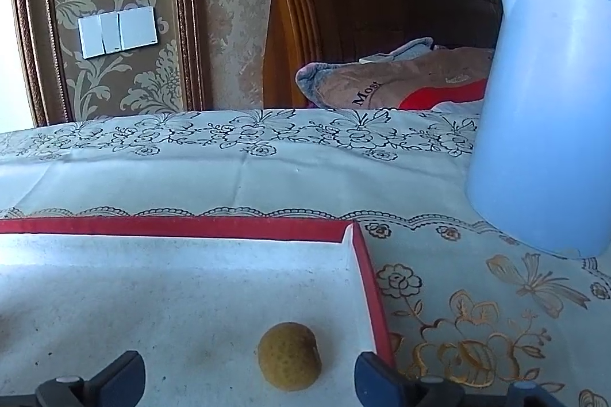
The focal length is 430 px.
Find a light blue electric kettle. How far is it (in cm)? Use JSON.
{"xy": [564, 142], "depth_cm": 23.2}
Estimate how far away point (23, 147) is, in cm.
48.7
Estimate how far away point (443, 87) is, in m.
1.00
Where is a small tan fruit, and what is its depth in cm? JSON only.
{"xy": [289, 357], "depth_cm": 17.5}
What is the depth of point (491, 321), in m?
0.21
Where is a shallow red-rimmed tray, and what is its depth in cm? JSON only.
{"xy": [49, 295], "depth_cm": 24.6}
